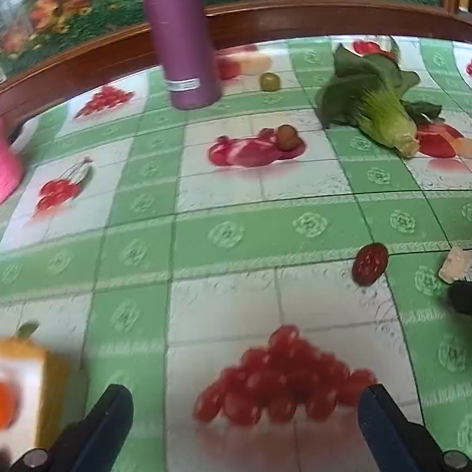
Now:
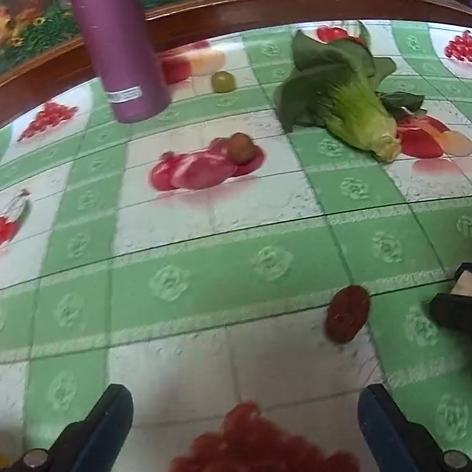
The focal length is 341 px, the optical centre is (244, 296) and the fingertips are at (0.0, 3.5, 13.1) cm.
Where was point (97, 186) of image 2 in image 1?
[159, 158]
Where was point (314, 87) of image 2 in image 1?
[350, 92]
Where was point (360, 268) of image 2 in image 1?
[380, 234]
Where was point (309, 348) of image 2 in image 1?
[339, 288]
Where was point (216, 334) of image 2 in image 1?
[265, 274]
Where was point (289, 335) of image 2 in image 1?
[323, 278]
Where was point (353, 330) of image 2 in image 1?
[373, 277]
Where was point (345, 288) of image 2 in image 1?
[369, 246]
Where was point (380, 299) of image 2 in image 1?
[396, 258]
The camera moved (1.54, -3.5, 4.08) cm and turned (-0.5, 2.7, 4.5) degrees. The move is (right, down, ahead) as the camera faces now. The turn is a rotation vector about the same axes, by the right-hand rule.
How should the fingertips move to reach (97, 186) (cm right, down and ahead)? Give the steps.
Same point in image 1: (159, 158)
Lens distortion: too large to triangulate
Estimated depth ≈ 24.6 cm
Right of the camera ≈ -11.7 cm
Down from the camera ≈ -8.9 cm
From the fingertips = (right, down, depth) - fingertips = (-11.7, -8.9, 24.6) - (0.0, 3.5, 13.1) = (-11.7, -12.4, 11.5) cm
If I closed now, would that point be between the fingertips? no
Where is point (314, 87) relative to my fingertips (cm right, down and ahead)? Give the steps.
Same point in image 1: (350, 92)
Lens distortion: too large to triangulate
Estimated depth ≈ 20.6 cm
Right of the camera ≈ 5.0 cm
Down from the camera ≈ -14.9 cm
From the fingertips = (right, down, depth) - fingertips = (5.0, -14.9, 20.6) - (0.0, 3.5, 13.1) = (5.0, -18.4, 7.5) cm
If I closed now, would that point be between the fingertips? no
